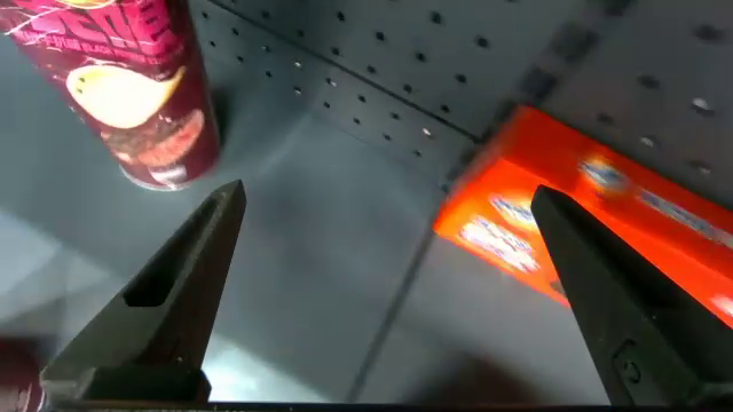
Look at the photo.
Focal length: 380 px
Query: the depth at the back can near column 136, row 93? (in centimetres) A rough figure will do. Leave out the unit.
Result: 18
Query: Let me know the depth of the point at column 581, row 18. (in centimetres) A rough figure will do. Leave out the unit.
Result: 17
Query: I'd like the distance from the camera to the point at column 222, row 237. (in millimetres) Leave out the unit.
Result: 101
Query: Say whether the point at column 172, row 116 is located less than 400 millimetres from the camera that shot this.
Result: Yes.
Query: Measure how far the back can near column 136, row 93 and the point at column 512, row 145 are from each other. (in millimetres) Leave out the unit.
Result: 191
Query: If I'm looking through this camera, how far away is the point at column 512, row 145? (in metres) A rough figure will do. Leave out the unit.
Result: 0.20
